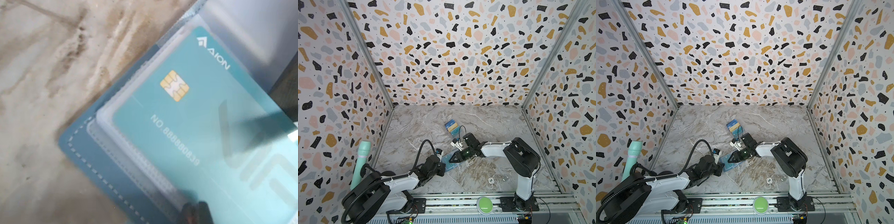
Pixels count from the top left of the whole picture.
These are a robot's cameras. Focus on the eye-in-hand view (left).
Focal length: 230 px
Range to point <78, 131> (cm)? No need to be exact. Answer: around 10 cm
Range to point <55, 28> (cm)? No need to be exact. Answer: around 11 cm
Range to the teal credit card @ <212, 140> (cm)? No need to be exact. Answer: around 10 cm
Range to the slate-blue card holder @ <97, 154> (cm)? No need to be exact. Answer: around 10 cm
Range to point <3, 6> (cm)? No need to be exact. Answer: around 11 cm
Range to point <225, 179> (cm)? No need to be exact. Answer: around 10 cm
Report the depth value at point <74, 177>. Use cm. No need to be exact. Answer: around 11 cm
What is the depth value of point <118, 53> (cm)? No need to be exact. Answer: around 12 cm
